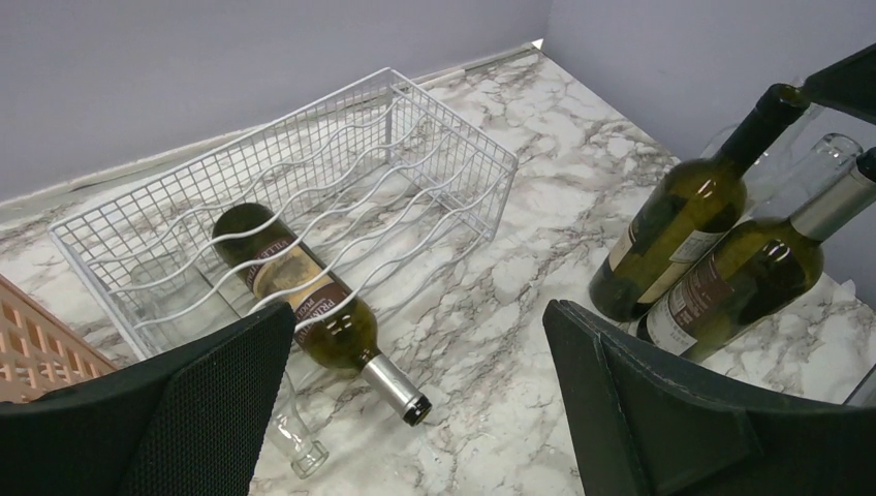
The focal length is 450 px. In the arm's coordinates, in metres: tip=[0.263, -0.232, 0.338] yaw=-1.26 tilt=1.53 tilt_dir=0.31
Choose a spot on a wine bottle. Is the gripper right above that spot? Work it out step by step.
Wine bottle: at (758, 269)
Where the gripper would land: (390, 492)
Error right in the picture ~ 0.287 m
Error up in the picture ~ 0.135 m
Picture right, in the arm's axes = (cos(yaw), sin(yaw)) = (cos(-1.26), sin(-1.26)) = (0.306, -0.952)
Picture up, in the arm's axes = (-sin(yaw), cos(yaw)) = (0.952, 0.306)
Move = error right * picture right + error up * picture up = 0.287 * (0.306, -0.952) + 0.135 * (0.952, 0.306) = (0.216, -0.232) m
New position = tip + move = (0.263, -0.232) + (0.216, -0.232) = (0.479, -0.464) m
Length of the move = sqrt(0.216**2 + (-0.232)**2) = 0.317 m
Lined up (within 0.02 m)? 0.317 >= 0.02, so no
